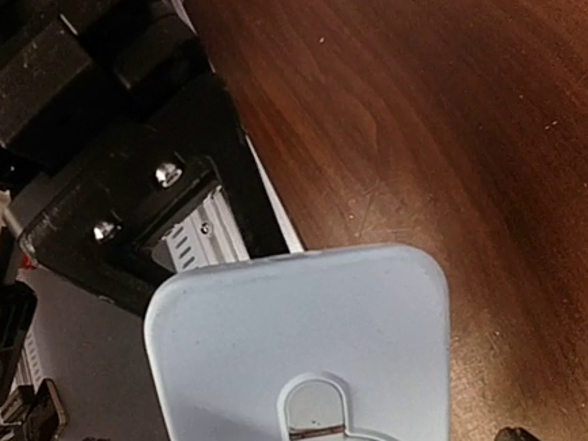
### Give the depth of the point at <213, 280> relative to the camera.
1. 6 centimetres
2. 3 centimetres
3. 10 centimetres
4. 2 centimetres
3

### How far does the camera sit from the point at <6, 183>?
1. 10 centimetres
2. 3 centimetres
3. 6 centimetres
1

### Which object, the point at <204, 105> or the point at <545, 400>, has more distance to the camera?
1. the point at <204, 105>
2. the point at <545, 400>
2

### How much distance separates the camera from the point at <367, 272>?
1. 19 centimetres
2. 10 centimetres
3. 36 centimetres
2

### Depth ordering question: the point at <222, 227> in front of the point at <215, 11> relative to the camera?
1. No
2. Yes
2

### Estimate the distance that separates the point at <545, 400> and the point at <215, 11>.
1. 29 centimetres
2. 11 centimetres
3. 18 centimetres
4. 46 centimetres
4

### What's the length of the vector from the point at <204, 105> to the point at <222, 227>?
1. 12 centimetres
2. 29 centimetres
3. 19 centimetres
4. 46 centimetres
2

